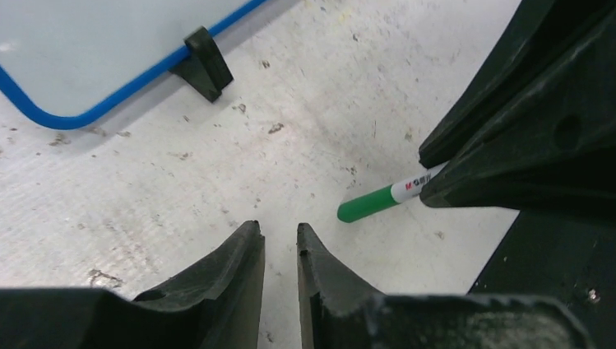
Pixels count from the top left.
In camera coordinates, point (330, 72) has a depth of 10 in.
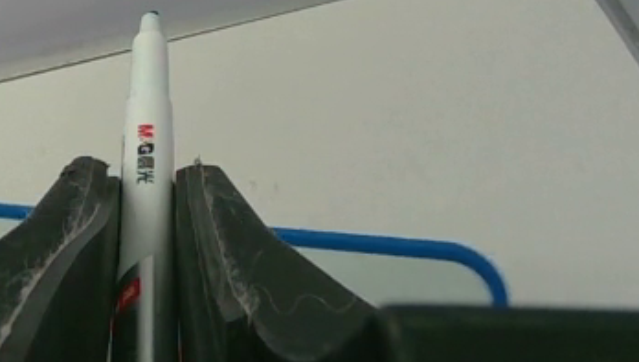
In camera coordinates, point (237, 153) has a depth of 23 in.
